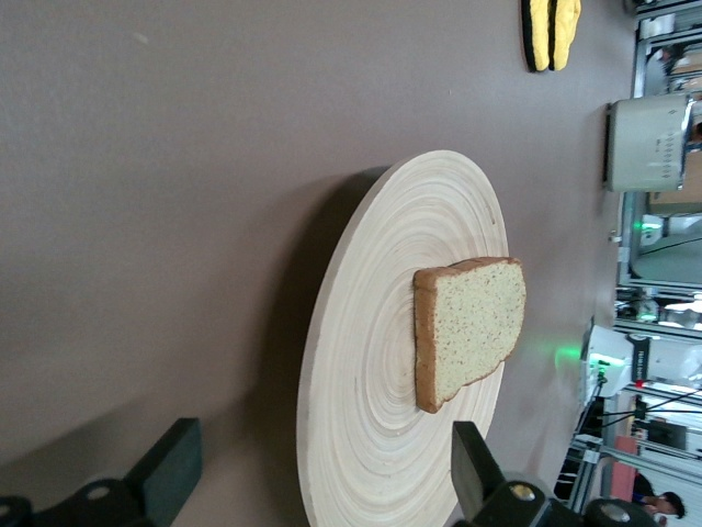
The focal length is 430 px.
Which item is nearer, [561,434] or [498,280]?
[498,280]

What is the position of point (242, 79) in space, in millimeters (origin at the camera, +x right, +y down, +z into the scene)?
(-53, -90, 202)

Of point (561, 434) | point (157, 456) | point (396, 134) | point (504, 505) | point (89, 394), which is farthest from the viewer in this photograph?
point (561, 434)

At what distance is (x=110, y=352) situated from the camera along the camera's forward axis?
16.3 cm

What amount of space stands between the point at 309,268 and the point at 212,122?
98mm

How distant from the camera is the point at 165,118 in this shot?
17.3 cm

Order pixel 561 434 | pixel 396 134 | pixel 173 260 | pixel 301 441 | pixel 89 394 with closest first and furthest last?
pixel 89 394 < pixel 173 260 < pixel 301 441 < pixel 396 134 < pixel 561 434

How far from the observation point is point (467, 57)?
15.96 inches

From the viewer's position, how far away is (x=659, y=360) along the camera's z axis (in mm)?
1076

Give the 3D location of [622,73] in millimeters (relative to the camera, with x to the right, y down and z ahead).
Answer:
(860, -626, 1351)

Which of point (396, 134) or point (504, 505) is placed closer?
point (504, 505)

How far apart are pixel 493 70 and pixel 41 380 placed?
480 millimetres

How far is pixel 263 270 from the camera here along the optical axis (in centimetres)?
22.3

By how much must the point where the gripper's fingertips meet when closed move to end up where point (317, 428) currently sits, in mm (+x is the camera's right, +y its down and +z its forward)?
(-8, 19, 51)

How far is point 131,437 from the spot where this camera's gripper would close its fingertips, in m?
0.081

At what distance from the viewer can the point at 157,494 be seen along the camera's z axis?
11.8 centimetres

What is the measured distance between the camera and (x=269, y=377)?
0.765 feet

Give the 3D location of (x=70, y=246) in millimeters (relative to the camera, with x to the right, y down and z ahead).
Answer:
(-100, -8, 149)

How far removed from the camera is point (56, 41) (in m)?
0.141

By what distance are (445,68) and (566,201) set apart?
56.7 centimetres

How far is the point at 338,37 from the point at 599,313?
1424mm

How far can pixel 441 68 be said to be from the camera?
1.196 feet

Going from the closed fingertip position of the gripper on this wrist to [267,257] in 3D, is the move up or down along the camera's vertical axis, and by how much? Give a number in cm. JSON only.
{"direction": "up", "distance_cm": 6.8}

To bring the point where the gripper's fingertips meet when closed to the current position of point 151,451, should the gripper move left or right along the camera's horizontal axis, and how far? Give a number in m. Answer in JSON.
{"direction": "left", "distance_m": 0.049}

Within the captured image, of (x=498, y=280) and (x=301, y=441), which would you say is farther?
(x=498, y=280)

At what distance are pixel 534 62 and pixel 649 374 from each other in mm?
935

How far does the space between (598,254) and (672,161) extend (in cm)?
30.4
